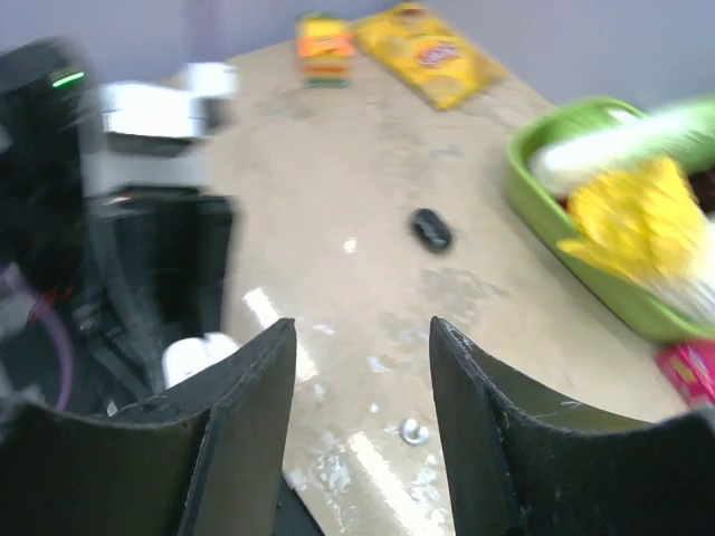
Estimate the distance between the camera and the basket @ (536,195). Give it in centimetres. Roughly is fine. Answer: Looks like 55 cm.
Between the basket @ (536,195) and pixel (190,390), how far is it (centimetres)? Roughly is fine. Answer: Around 54 cm, point to point.
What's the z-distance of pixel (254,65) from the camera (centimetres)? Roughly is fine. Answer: It's about 71 cm away.
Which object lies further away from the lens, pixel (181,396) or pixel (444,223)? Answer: Pixel (444,223) is further away.
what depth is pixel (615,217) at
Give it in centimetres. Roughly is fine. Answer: Somewhere near 48 cm.
